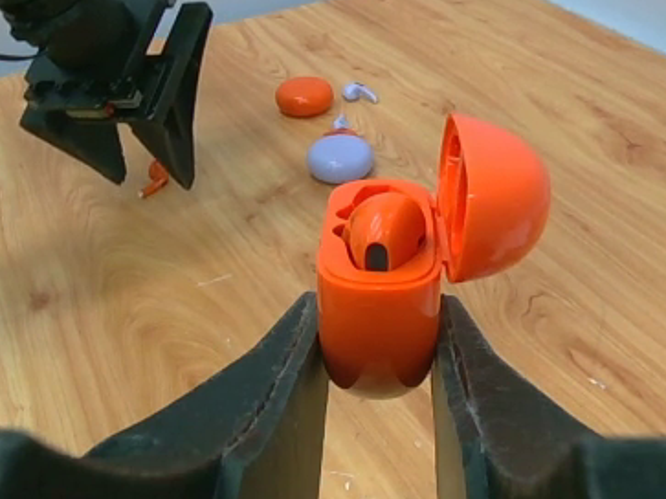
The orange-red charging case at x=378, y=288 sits 10.8 centimetres from the camera.
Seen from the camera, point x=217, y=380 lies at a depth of 10.1 centimetres.
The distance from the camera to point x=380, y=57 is 69.4 centimetres.
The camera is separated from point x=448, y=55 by 69.0 centimetres.
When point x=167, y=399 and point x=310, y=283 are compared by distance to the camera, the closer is point x=167, y=399.
